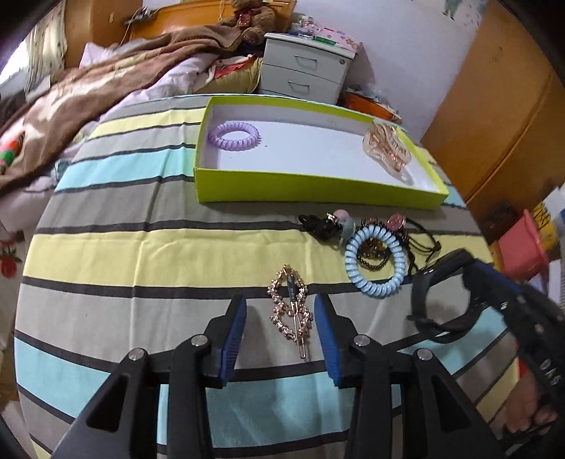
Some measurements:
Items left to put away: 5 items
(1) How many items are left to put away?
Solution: There are 5 items left to put away.
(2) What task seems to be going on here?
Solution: Hair accessories seem to be getting sorted into a tray with a gripper.
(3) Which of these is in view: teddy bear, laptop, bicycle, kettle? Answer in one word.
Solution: Teddy
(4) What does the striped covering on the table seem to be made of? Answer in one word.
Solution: Fabric
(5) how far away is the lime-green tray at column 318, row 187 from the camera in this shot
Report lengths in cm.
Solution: Maybe 16.9cm.
